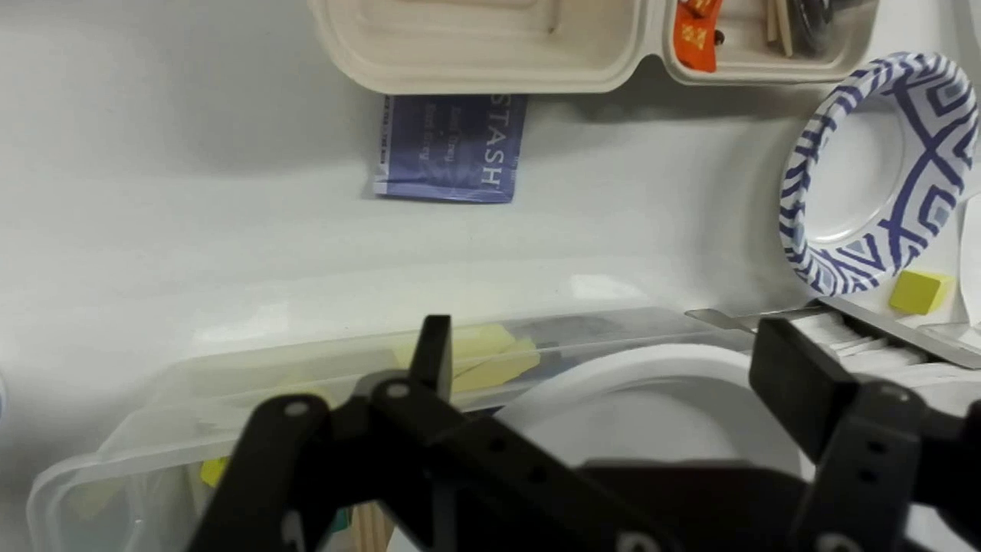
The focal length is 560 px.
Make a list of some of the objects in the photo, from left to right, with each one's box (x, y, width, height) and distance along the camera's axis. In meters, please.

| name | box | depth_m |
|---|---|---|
| clear plastic bin | [28, 309, 724, 243] | 0.265 |
| purple tea packet | [374, 94, 154, 109] | 0.291 |
| yellow block | [393, 324, 123, 51] | 0.318 |
| white bowl | [497, 344, 307, 133] | 0.257 |
| orange packet | [674, 0, 47, 72] | 0.288 |
| patterned paper bowl | [779, 52, 200, 243] | 0.355 |
| yellow block | [889, 270, 66, 44] | 0.424 |

